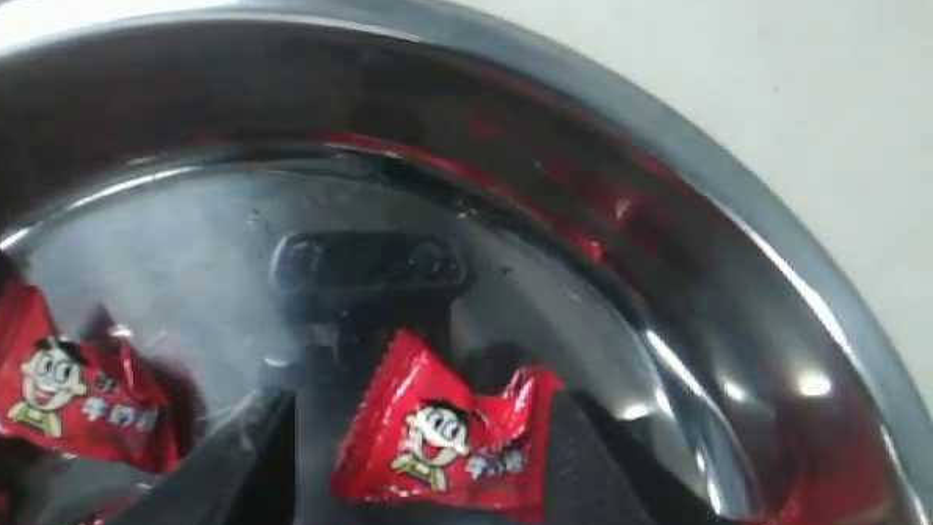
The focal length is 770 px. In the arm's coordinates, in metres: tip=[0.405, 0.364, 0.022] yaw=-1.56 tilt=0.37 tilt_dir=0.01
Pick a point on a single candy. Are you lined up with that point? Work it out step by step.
Single candy: pixel (438, 436)
Spot straight below the gripper: (423, 413)
Gap right in the picture ≈ 0.003 m
Gap up in the picture ≈ -0.004 m
Picture right, in the arm's axes = (cos(yaw), sin(yaw)) = (cos(-1.56), sin(-1.56)) = (0.011, -1.000)
Picture up, in the arm's axes = (-sin(yaw), cos(yaw)) = (1.000, 0.011)
Move = gap right * picture right + gap up * picture up = 0.003 * (0.011, -1.000) + (-0.004) * (1.000, 0.011) = (-0.004, -0.003) m
Target = tip + move = (0.405, 0.364) + (-0.004, -0.003) = (0.401, 0.361) m
Distance to move = sqrt((-0.004)^2 + (-0.003)^2) = 0.005 m
Lined up (within 0.02 m)? 0.005 < 0.02, so yes
